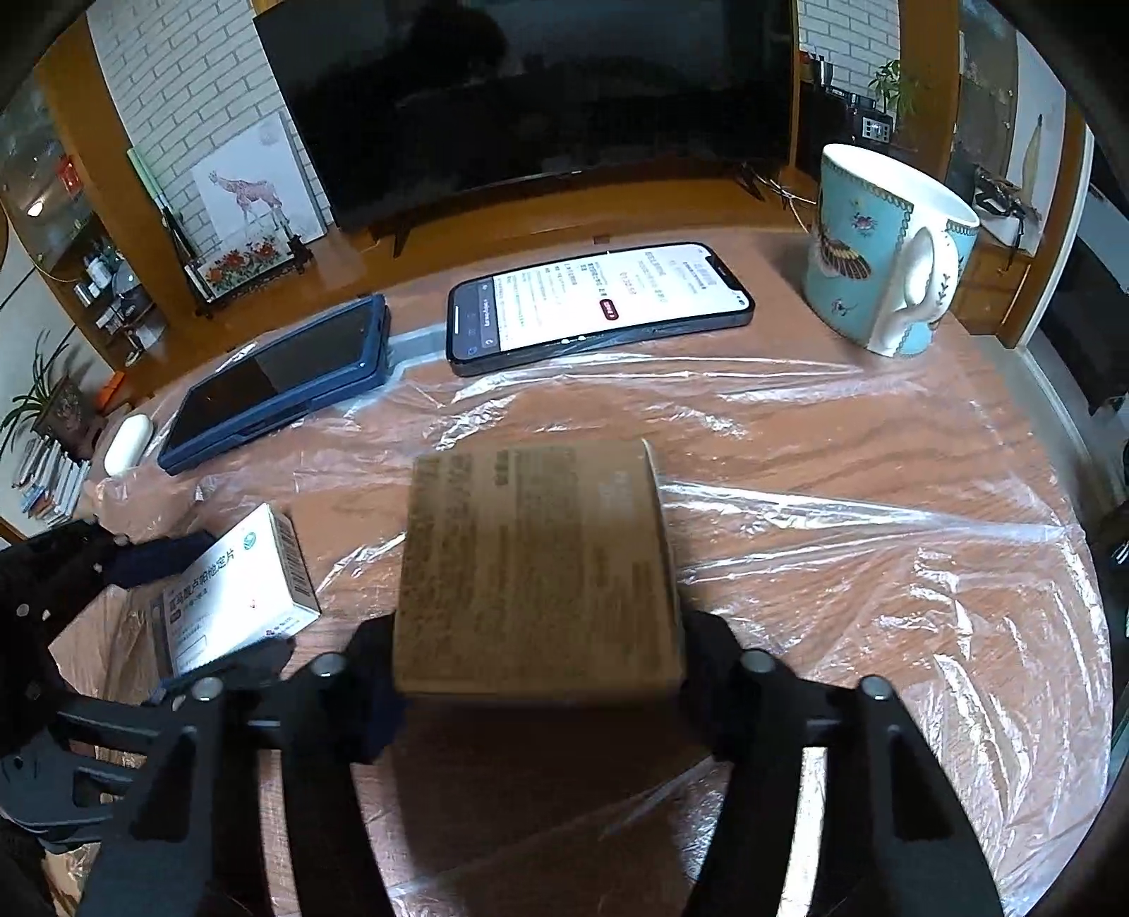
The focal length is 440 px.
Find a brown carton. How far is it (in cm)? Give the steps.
Location: (537, 565)
Opposite edges: (401, 572), (673, 572)
Size in the image = 673 - 401 = 272 px
Actual size: about 5.7 cm
Distance = focal length * actual size / size in the image = 440 * 5.7 / 272 = 9.2 cm
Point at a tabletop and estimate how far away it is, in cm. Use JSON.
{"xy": [812, 452], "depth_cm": 13.9}
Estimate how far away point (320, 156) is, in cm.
72.7
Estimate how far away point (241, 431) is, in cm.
18.4
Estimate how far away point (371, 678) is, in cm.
7.5
